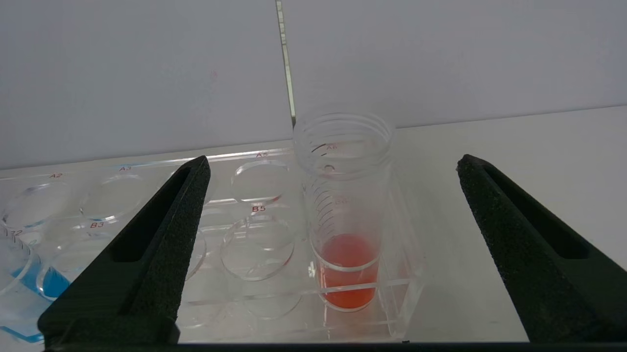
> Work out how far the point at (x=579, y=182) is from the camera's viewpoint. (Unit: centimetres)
Approx. 25.0 centimetres.
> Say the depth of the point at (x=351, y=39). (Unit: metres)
Approx. 0.238 metres.
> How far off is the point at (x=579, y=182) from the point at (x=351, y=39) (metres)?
Approx. 0.214 metres.
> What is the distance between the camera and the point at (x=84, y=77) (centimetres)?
Approx. 24.2 centimetres.
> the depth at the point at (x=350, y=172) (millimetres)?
Approx. 249 millimetres.
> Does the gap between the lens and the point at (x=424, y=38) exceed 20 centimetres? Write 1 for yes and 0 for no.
1
